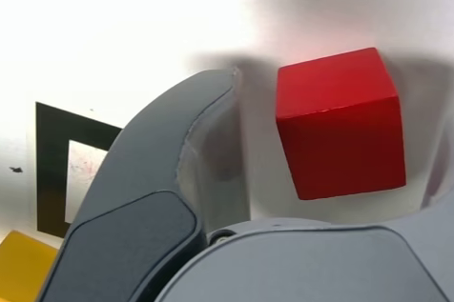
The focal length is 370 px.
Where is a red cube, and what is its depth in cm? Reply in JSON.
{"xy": [340, 121], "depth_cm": 12.4}
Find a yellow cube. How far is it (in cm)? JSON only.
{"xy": [5, 283], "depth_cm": 22.1}
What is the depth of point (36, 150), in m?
0.20
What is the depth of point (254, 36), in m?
0.15
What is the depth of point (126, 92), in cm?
17.5
